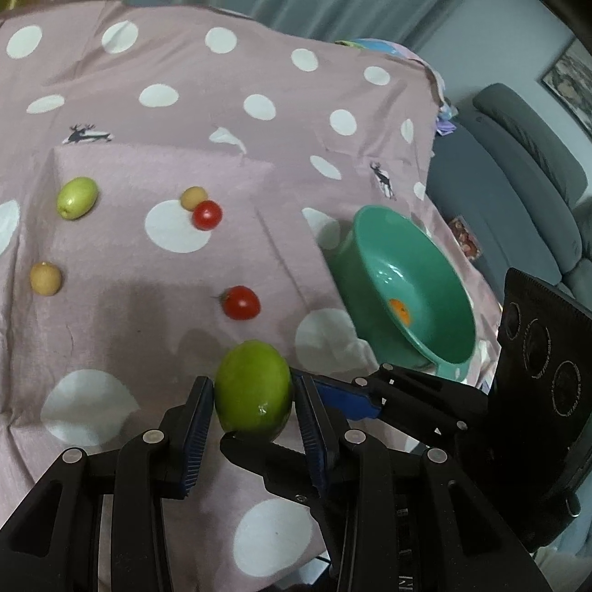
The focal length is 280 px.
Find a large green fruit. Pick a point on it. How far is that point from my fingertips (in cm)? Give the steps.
Where the fingertips would meet: at (255, 383), depth ≈ 13.1 cm
Large green fruit: at (252, 379), depth ≈ 11.2 cm
Forward = object depth − fingertip depth = 11.2 − 13.1 = -1.9 cm
Right of the fingertips ≈ -0.1 cm
Down from the fingertips ≈ -0.7 cm
Total distance = √(forward² + right² + down²) = √((-1.9)² + (-0.1)² + (-0.7)²) = 2.0 cm
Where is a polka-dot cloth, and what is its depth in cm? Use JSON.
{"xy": [138, 101], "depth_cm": 34.2}
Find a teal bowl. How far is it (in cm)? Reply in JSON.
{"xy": [409, 276], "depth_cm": 35.8}
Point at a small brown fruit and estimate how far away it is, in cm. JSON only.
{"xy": [44, 274], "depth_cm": 16.3}
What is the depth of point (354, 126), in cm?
51.8
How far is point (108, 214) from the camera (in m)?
0.23
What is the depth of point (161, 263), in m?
0.23
